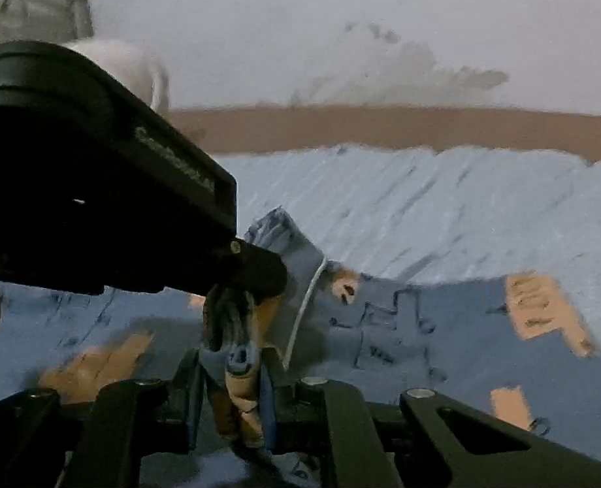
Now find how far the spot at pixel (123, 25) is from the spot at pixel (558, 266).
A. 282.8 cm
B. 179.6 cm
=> B. 179.6 cm
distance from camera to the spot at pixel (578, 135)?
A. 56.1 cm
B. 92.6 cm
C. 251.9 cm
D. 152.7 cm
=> B. 92.6 cm
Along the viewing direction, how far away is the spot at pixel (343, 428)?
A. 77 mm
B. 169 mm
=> A. 77 mm
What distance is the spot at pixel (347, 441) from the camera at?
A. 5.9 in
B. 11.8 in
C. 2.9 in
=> C. 2.9 in
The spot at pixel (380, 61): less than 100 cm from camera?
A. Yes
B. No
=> B. No
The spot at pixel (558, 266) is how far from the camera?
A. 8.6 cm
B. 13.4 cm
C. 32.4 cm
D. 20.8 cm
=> C. 32.4 cm
